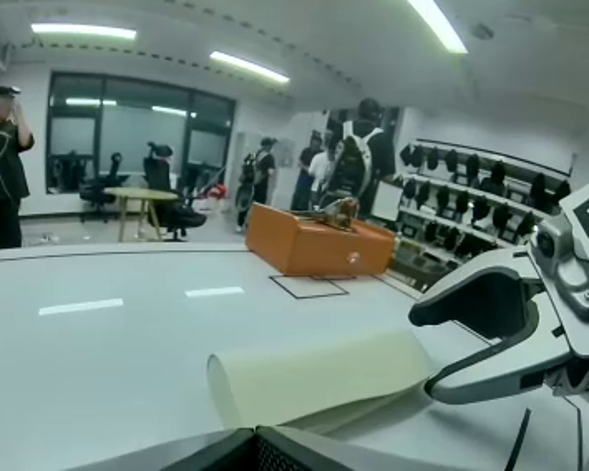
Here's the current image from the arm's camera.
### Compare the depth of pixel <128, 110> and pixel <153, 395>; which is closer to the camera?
Pixel <153, 395>

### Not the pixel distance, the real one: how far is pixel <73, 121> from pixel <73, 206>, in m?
1.47 m

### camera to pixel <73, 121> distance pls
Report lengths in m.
3.27 m

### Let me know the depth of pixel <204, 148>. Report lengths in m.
4.75 m

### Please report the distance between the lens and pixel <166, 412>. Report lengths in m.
0.10 m

